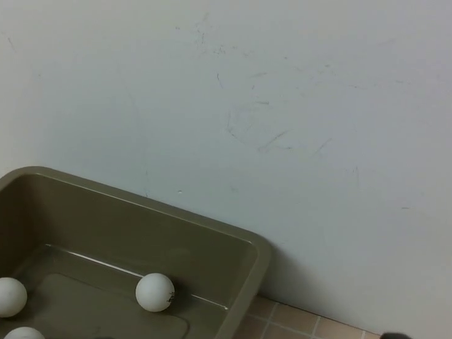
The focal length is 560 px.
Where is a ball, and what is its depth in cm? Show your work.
Location: (155, 291)
Edges: (135, 292), (174, 292)
Size in the image = 174 - 135 = 39 px
Actual size ≈ 4.0 cm
Distance from the camera = focal length × actual size / size in the image = 560 × 4.0 / 39 = 57.4 cm
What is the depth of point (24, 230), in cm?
62.3
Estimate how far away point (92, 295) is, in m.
0.60
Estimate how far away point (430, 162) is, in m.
0.44
